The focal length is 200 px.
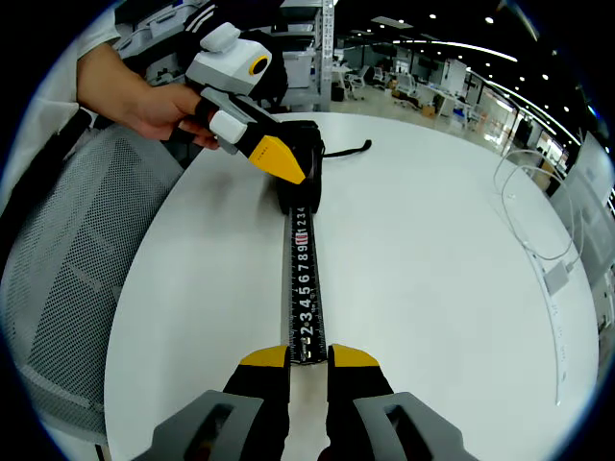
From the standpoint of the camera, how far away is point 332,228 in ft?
0.680

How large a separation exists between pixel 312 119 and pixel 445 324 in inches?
18.76

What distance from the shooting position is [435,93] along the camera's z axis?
260.8cm

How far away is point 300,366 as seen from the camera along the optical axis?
0.419 feet

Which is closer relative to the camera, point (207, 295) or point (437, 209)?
point (207, 295)

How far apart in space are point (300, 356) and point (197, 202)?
228 mm

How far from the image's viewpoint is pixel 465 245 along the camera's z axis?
0.196 m

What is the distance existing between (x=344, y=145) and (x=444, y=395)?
1.233ft

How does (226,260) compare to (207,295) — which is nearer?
(207,295)

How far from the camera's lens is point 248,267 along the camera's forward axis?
0.583 ft

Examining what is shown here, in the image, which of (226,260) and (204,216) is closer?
(226,260)

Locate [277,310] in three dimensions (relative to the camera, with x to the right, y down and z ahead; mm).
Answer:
(-26, 52, 154)

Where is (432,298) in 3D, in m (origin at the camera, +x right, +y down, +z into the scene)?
(0.113, 0.049, 0.159)

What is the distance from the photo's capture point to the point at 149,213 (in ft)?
0.771

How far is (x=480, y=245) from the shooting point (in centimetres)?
19.7

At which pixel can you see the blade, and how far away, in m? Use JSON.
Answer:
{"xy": [305, 279], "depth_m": 0.136}

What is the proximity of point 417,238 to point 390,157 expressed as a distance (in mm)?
183

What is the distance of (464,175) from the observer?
301 mm
